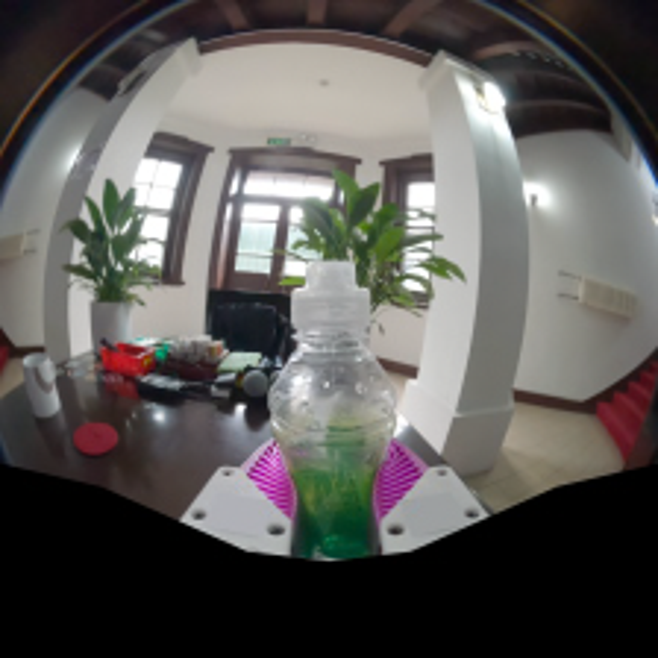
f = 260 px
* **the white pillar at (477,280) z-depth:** 100.3 centimetres
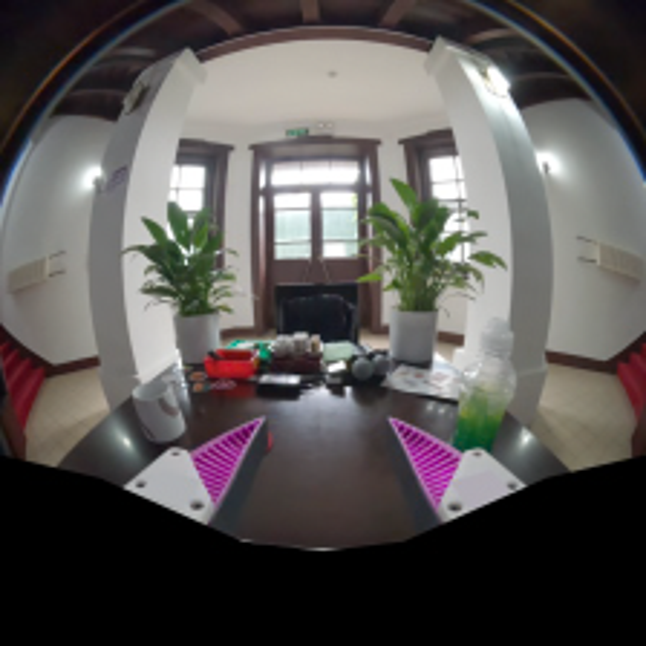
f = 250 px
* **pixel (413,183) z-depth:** 294.5 centimetres
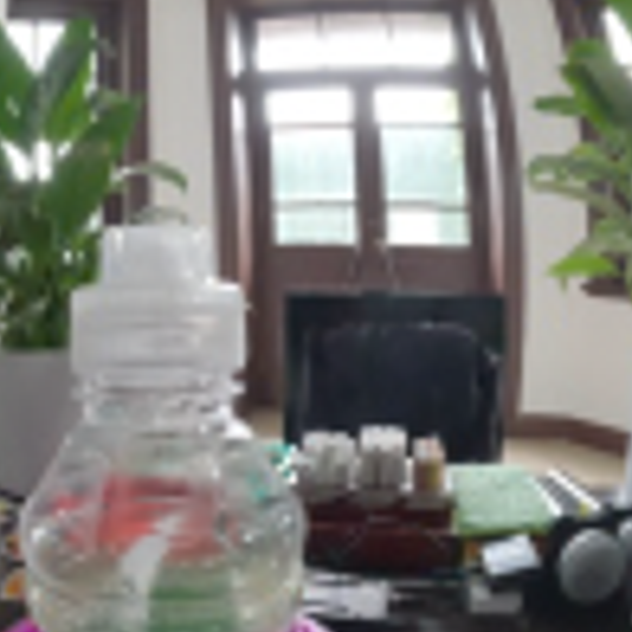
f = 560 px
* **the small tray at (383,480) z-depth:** 46.7 centimetres
